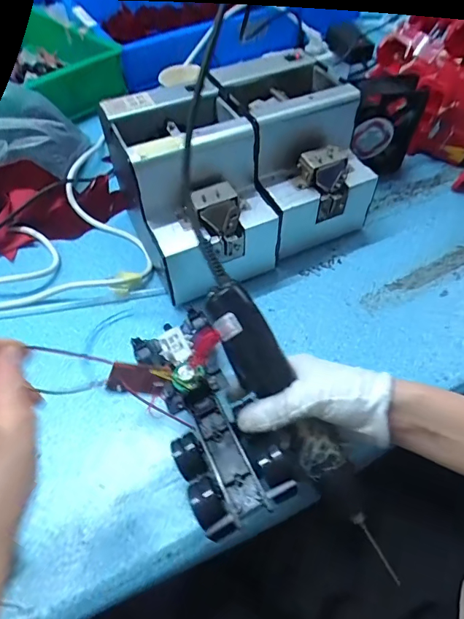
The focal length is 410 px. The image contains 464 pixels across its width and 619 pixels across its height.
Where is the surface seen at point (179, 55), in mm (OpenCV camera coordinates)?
(-81, -390, 631)

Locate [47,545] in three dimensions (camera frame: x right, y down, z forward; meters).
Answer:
(-0.139, 0.178, 0.311)

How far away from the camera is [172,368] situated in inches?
13.22

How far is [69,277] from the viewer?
0.471 meters

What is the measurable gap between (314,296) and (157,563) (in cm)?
28.9

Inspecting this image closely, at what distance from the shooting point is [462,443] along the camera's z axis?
300mm

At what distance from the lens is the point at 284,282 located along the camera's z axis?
46.3 centimetres

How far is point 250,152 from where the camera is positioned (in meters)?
0.408

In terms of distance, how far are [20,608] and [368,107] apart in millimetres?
590

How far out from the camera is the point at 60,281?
0.472 metres

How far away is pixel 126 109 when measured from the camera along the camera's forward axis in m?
0.408

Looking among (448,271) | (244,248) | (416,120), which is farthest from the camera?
(416,120)

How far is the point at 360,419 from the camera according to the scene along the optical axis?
297 mm

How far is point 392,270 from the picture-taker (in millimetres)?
468

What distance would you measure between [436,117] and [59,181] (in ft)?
1.661

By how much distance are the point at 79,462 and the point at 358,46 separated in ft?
2.280

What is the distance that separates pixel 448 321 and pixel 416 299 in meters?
0.039

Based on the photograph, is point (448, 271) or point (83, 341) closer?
point (83, 341)

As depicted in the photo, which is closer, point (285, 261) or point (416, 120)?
point (285, 261)

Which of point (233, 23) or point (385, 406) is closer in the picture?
point (385, 406)

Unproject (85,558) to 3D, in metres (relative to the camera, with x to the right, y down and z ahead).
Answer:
(-0.108, 0.184, 0.305)

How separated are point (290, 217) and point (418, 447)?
24.8 cm

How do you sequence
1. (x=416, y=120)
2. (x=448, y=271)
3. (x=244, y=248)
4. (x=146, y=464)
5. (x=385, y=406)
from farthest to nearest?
1. (x=416, y=120)
2. (x=448, y=271)
3. (x=244, y=248)
4. (x=146, y=464)
5. (x=385, y=406)
